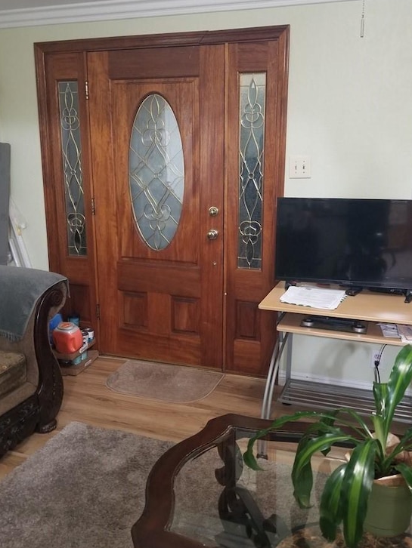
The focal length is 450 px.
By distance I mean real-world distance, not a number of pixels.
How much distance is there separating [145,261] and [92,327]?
65 centimetres

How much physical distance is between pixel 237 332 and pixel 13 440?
4.57 ft

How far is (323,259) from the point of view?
7.54 ft

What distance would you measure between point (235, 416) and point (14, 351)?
1.24 metres

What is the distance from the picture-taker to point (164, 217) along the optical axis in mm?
2926

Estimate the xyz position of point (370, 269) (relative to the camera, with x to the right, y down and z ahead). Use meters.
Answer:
(0.81, -0.03, 2.24)

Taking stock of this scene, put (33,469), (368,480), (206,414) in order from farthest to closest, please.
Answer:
(206,414) → (33,469) → (368,480)

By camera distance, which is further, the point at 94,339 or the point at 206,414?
the point at 94,339

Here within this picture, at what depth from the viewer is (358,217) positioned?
2212 mm

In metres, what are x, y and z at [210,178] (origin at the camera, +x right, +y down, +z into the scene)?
(0.03, -0.58, 2.75)

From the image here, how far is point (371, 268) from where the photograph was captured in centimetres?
223

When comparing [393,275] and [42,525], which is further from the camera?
[393,275]

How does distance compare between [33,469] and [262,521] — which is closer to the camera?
[262,521]

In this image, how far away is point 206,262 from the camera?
9.39 ft

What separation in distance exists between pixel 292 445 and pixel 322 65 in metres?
1.97

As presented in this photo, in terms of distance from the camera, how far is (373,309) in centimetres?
205

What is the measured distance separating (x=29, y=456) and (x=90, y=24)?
8.19ft

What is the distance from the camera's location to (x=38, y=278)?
2.26 metres

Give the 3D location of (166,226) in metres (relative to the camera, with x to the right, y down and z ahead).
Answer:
(-0.25, -0.31, 2.93)

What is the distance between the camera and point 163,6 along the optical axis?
2.61 metres

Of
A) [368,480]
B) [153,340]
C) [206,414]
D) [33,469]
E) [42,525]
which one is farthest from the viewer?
[153,340]

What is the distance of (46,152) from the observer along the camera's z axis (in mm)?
3058

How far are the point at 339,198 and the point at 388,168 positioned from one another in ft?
1.31
